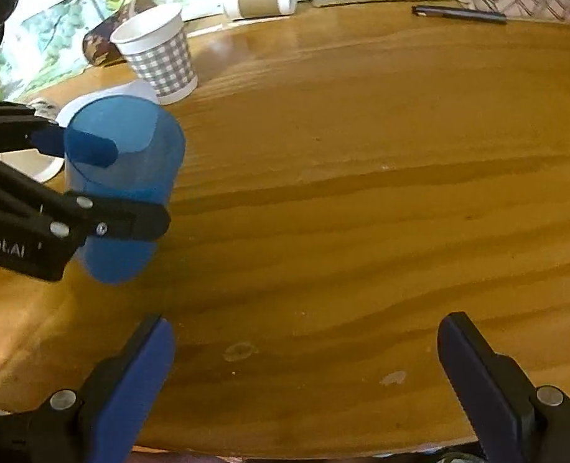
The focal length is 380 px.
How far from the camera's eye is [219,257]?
0.24m

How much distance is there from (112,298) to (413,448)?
0.20 m

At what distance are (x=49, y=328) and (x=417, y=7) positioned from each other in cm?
46.9

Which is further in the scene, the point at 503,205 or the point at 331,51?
the point at 331,51

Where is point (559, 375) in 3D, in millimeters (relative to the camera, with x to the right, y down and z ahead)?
(139, 77, 150)

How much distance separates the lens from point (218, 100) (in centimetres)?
33.4

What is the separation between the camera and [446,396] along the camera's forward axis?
0.16 m

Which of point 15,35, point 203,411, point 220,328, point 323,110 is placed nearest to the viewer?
point 203,411

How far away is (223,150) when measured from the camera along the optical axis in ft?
0.96

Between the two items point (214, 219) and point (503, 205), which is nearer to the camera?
point (503, 205)

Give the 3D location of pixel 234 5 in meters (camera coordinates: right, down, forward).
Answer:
(-0.063, -0.267, 0.397)

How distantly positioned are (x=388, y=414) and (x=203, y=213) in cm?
17.3

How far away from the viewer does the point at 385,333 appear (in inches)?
7.42

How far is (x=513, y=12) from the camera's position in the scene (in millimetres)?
331

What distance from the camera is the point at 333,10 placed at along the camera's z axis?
0.40m

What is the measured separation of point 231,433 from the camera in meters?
0.17

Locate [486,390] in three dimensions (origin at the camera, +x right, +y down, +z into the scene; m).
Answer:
(0.046, 0.038, 0.075)

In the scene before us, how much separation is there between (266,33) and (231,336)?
34.1cm

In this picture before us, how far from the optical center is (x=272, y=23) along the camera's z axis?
41.1cm

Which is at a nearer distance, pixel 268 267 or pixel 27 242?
pixel 27 242

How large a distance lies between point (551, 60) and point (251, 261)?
0.34 m

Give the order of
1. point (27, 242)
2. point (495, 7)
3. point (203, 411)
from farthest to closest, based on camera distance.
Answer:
point (495, 7) > point (203, 411) > point (27, 242)

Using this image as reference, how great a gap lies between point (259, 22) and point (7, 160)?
327 mm
